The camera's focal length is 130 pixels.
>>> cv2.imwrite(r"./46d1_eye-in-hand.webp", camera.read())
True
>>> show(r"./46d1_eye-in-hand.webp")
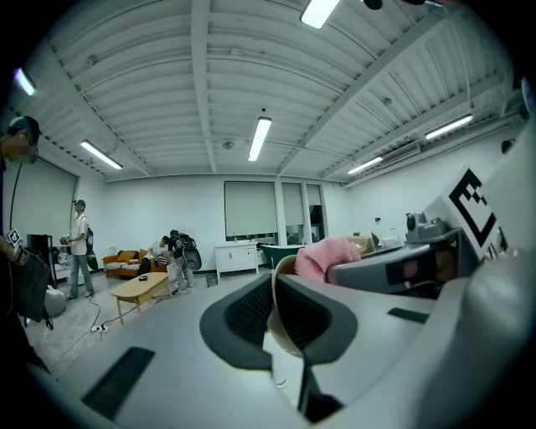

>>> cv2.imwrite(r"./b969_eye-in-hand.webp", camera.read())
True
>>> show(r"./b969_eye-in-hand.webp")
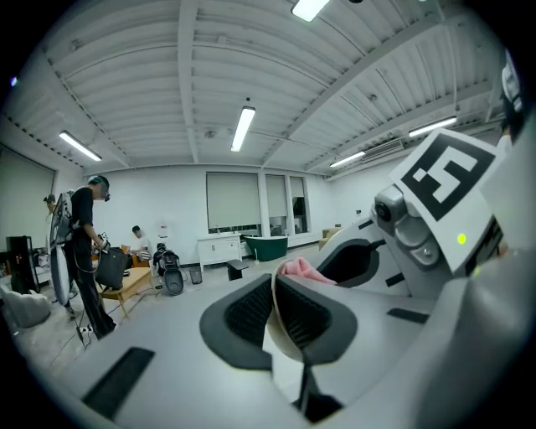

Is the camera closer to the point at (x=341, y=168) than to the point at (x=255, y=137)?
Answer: No.
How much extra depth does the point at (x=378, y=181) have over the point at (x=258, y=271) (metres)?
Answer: Roughly 0.9m.
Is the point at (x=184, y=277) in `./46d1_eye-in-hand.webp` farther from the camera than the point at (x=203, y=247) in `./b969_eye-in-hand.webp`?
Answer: No.
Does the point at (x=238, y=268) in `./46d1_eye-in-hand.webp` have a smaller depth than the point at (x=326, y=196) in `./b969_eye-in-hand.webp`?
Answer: Yes.
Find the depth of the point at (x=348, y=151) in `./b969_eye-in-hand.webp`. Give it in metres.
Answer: Roughly 3.0m.
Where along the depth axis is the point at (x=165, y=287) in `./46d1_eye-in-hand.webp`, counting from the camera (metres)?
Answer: Roughly 1.4m.
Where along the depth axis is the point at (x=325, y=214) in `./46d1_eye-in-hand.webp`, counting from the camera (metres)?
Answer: Roughly 4.4m.
